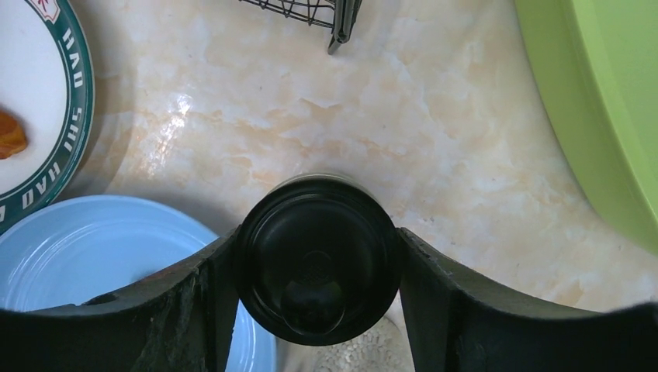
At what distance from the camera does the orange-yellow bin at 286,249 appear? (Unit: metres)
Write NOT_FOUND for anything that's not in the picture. NOT_FOUND
Give a pixel on a black-lidded jar, and its distance along the optical axis in metres. Write NOT_FOUND for anything that's not in the picture. 316,272, 0.11 m
